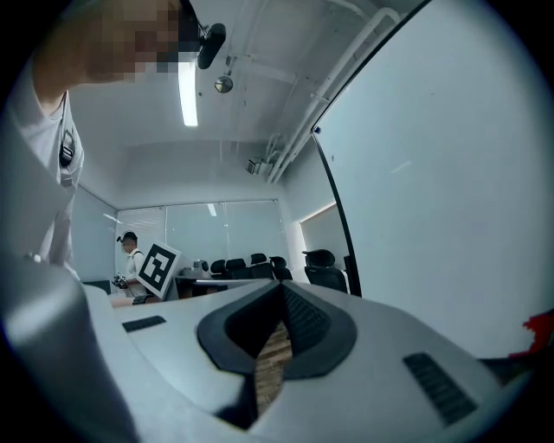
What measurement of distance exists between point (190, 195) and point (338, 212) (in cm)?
269.6

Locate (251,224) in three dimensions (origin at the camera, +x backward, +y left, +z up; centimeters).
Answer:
(-255.8, 53.7, -10.3)

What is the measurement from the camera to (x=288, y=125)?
2.266 metres

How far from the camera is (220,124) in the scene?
2.063 meters

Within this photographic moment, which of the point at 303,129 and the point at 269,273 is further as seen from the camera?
the point at 269,273

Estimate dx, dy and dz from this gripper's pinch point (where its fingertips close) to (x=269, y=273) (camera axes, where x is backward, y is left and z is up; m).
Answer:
(-2.187, 0.156, -0.950)

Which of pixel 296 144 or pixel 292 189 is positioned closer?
pixel 296 144

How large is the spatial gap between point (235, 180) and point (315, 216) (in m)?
1.830

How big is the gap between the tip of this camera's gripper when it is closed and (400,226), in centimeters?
34.8

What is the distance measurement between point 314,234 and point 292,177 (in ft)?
4.311

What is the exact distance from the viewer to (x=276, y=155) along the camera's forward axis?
234.3cm

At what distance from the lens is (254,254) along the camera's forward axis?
2270 millimetres

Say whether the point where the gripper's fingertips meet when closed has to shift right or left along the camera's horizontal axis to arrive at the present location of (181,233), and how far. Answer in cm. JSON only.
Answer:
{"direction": "left", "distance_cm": 176.8}

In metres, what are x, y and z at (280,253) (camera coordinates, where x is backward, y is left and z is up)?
(-2.593, -0.048, -0.701)

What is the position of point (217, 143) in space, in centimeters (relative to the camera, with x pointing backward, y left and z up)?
(-269.3, 144.7, 181.7)

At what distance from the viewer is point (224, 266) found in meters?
1.511

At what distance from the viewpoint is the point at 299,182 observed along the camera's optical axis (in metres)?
2.574

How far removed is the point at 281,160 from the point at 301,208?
3.263 ft

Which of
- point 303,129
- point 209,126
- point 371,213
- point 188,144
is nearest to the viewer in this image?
point 371,213

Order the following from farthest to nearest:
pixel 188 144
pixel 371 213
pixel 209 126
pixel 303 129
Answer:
1. pixel 188 144
2. pixel 209 126
3. pixel 303 129
4. pixel 371 213

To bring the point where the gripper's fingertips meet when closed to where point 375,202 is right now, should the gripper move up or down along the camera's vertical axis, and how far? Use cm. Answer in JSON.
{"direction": "up", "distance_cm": 9.9}

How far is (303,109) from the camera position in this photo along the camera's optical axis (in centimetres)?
186.7

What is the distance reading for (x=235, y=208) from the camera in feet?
8.333

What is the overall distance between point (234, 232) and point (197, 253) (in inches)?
30.17

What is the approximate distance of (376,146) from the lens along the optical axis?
284 millimetres

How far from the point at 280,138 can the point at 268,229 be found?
1736 mm

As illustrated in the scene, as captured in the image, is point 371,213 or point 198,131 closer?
point 371,213
